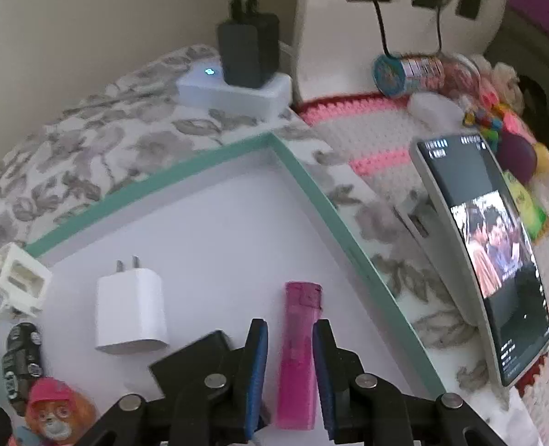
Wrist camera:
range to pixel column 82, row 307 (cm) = 16
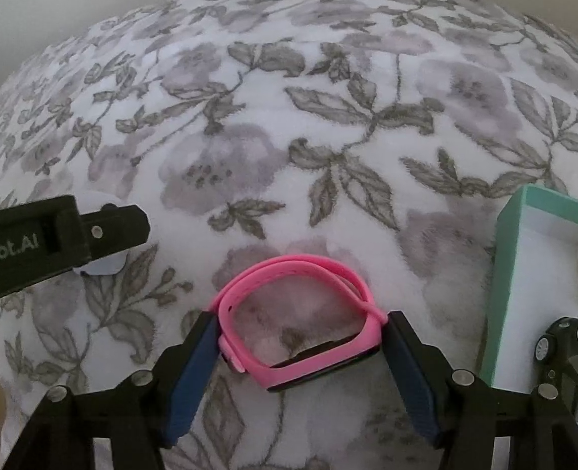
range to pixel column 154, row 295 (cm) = 15
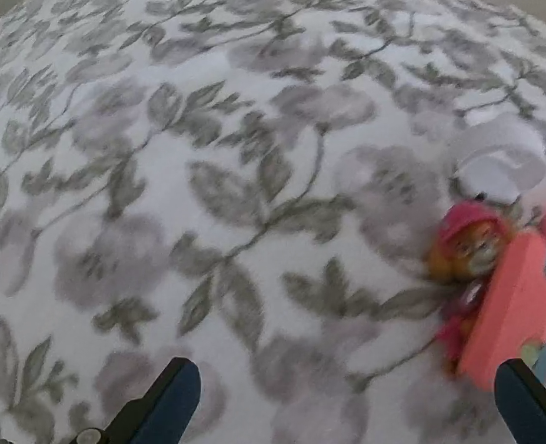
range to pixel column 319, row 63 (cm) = 26
